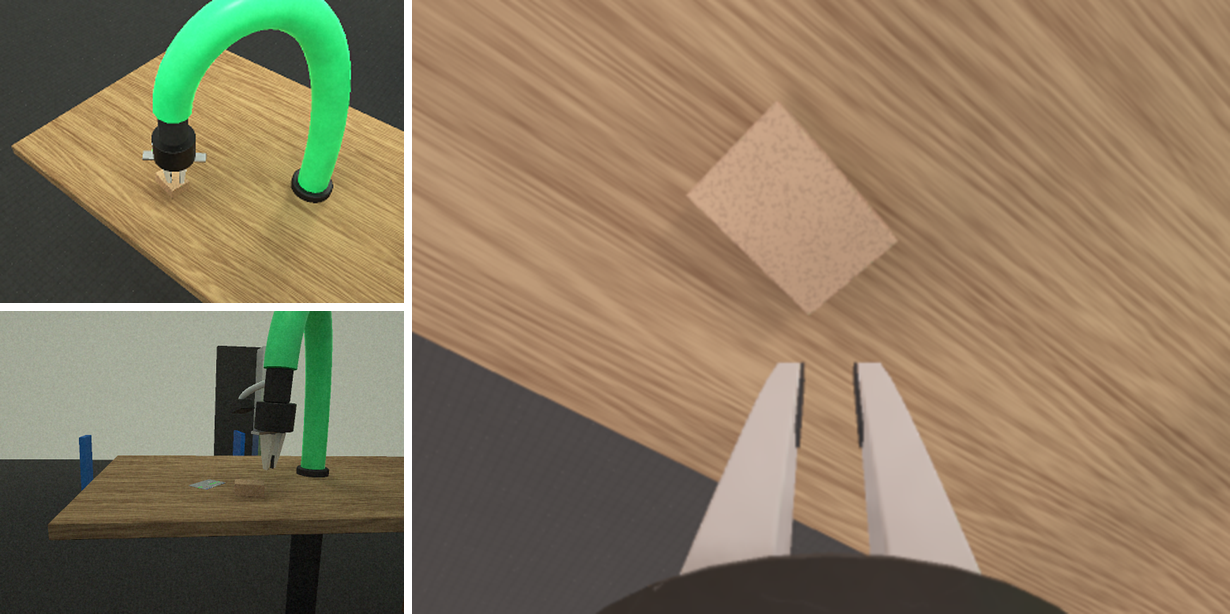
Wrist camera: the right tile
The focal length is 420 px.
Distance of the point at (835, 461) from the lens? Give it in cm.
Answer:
Maybe 23.3 cm.
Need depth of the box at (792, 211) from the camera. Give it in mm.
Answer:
Looks like 149 mm.
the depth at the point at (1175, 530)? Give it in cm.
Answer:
Close to 25.7 cm.
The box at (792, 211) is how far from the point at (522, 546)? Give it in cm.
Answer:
Just about 167.7 cm.
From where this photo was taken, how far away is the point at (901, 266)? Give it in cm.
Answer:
Depth: 18.6 cm.
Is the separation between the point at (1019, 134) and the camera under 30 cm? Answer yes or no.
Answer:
yes
